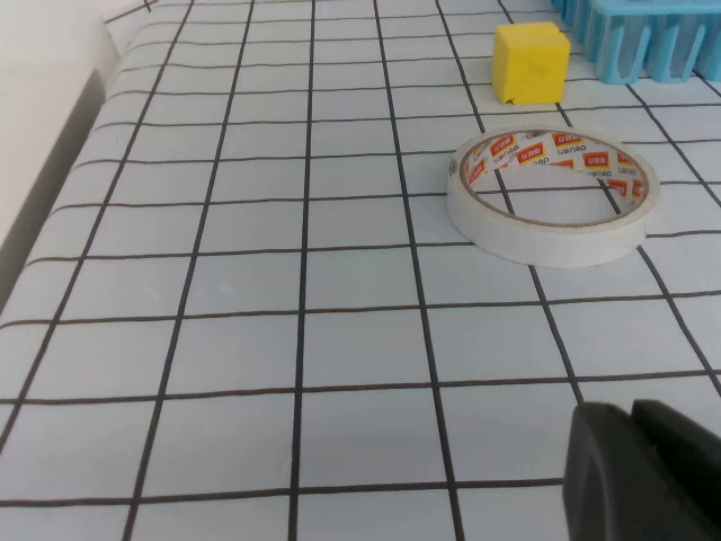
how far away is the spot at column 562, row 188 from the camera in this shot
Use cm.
about 34.9 cm
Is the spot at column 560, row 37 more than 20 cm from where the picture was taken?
yes
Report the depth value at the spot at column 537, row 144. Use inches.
about 14.2 in
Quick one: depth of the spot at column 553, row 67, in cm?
about 40.6 cm
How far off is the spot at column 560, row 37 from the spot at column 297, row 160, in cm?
about 17.2 cm
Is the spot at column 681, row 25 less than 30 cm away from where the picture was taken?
no
